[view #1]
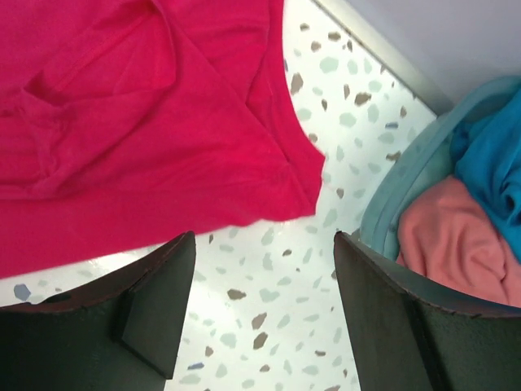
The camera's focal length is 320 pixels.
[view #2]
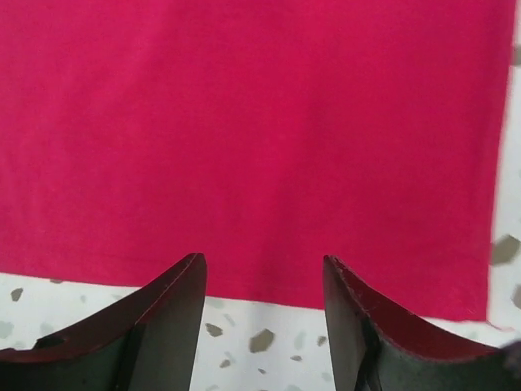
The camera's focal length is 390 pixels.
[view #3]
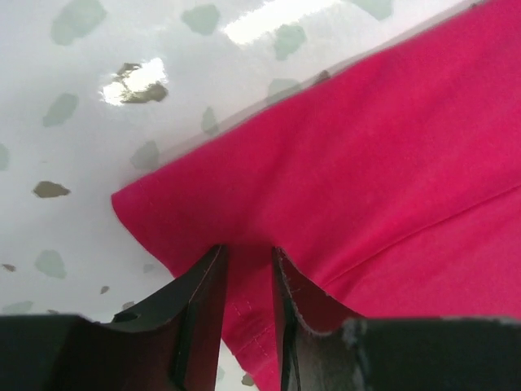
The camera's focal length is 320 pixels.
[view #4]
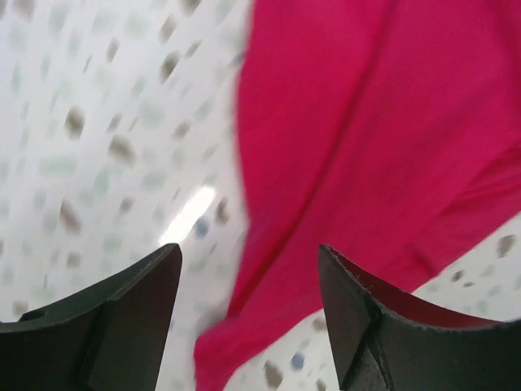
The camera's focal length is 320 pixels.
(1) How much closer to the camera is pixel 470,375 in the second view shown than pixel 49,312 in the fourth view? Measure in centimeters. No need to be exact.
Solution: 3 centimetres
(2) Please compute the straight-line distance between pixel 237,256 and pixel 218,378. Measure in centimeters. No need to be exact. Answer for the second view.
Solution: 9 centimetres
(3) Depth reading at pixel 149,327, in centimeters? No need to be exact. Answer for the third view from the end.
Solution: 8 centimetres
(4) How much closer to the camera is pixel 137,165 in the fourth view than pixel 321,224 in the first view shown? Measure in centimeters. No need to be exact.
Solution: 9 centimetres
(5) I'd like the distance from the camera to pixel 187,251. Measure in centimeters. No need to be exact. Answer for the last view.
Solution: 26 centimetres
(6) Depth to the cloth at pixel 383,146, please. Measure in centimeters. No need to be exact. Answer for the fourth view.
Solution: 25 centimetres
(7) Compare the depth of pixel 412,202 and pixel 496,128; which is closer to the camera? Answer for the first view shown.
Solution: Pixel 496,128
